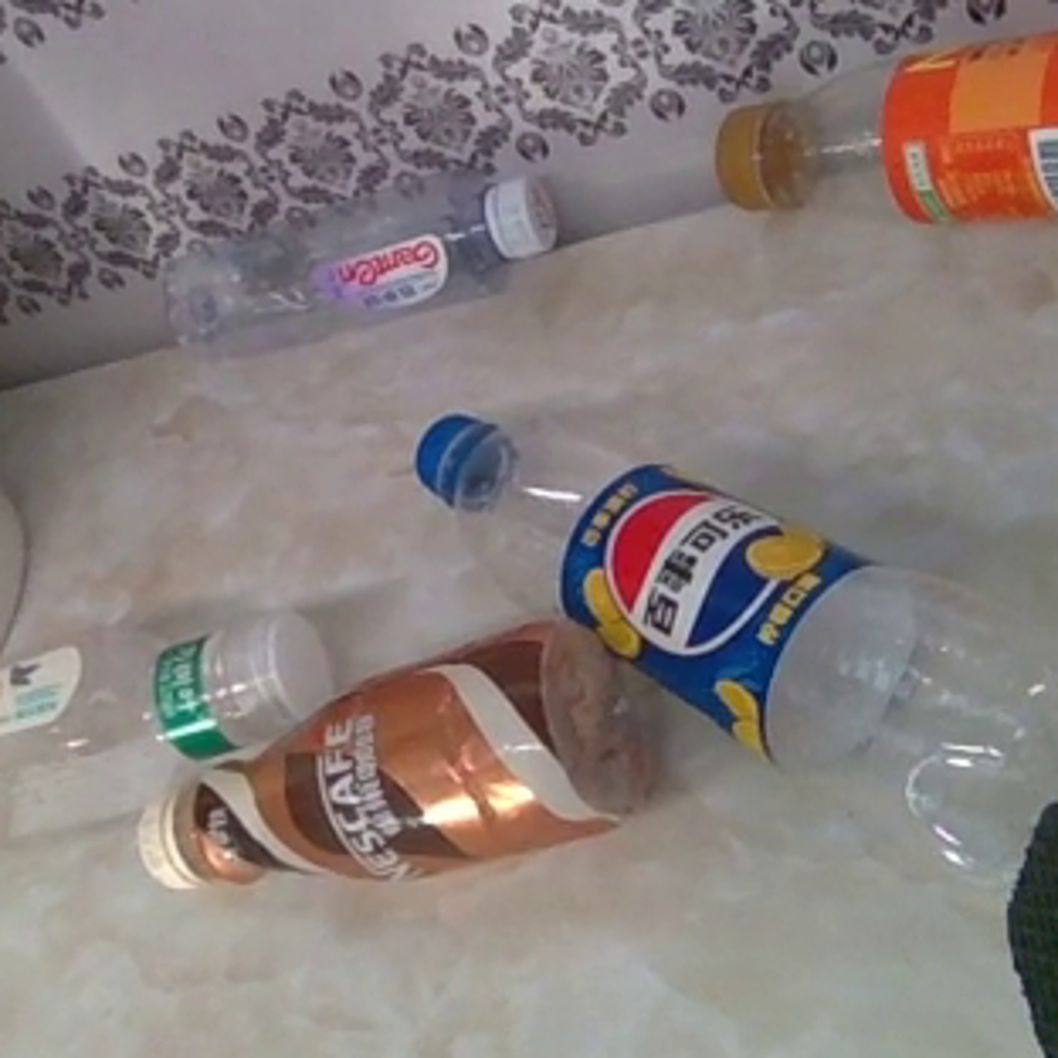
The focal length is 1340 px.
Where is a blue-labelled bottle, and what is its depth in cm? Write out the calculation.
Location: (825, 656)
Edges: (692, 704), (794, 527)
Size in pixels = sqrt((794 - 692)^2 + (704 - 527)^2) = 204 px
True size ≈ 5.2 cm
Distance from the camera = focal length * true size / size in pixels = 1340 * 5.2 / 204 = 34.2 cm
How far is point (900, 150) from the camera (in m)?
0.434
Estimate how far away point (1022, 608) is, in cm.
35.7
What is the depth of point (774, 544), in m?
0.342
